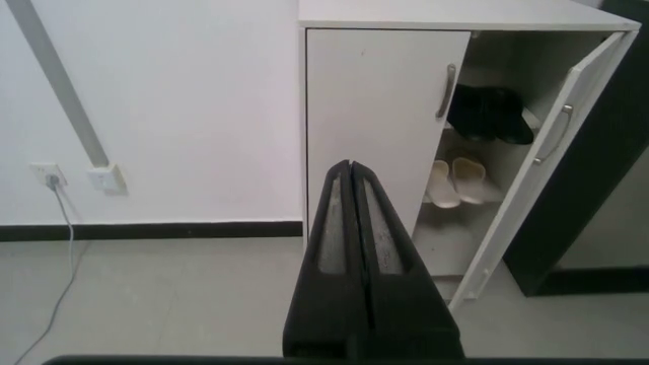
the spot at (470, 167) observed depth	0.86 m
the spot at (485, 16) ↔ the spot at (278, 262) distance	0.86 m
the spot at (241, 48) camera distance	0.76 m
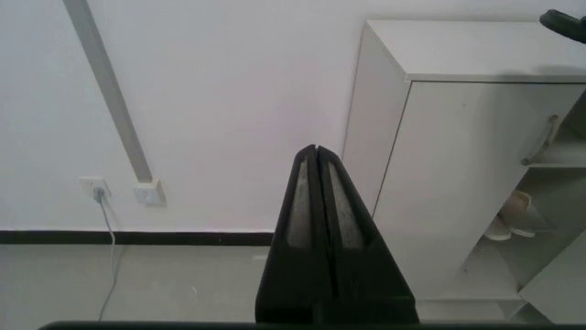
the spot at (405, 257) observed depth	0.67 m
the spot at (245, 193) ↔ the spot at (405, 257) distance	0.49 m
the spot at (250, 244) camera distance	1.07 m
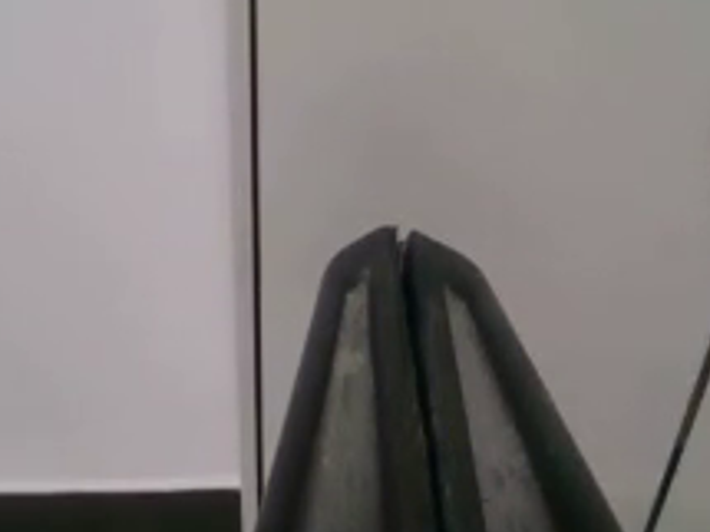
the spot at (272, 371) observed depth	0.56 m
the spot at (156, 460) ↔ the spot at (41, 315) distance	0.20 m
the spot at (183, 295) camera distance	0.89 m
